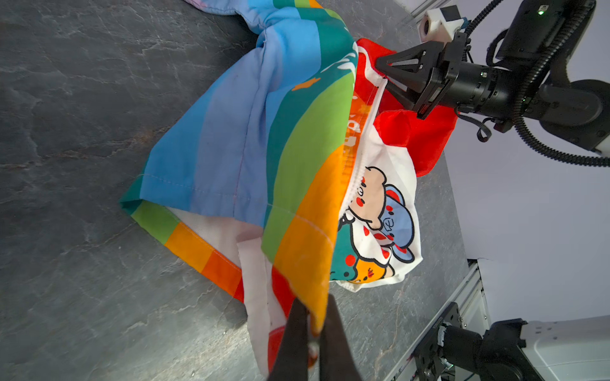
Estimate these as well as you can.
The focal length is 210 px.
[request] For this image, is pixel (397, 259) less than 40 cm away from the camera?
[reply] yes
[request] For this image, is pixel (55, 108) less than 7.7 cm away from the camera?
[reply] no
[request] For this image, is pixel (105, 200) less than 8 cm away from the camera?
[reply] no
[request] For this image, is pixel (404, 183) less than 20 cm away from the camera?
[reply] no
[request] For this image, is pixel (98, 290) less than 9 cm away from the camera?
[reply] no
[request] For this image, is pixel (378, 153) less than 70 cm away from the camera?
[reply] yes
